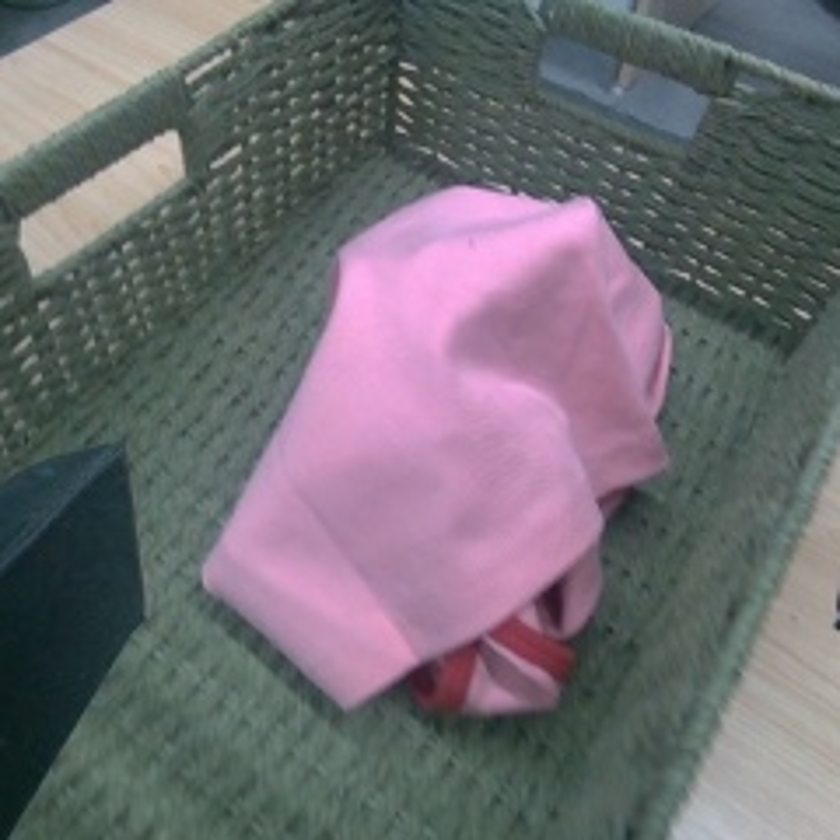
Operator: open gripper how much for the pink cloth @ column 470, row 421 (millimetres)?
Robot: 108 millimetres
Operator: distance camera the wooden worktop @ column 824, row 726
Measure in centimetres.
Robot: 27.1 centimetres
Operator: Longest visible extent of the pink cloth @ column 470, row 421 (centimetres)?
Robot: 18.1 centimetres
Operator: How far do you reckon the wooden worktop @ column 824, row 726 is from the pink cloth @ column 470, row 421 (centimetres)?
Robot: 17.3 centimetres
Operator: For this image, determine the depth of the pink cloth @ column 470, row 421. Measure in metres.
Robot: 0.233 metres
